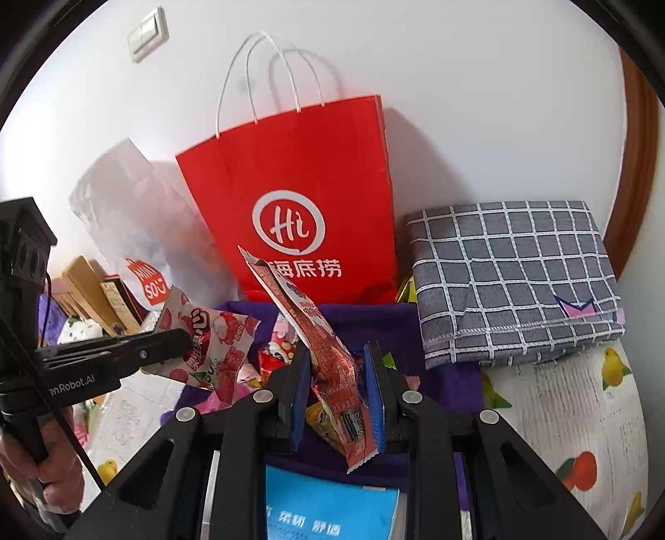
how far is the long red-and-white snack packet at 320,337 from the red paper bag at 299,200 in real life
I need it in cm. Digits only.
17.6
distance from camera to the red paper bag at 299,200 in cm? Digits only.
25.2
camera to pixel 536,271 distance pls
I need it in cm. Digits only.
27.7
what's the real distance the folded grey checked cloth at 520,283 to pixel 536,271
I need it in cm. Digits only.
4.5
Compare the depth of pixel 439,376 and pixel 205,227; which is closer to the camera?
pixel 439,376
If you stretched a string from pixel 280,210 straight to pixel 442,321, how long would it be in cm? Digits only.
21.1
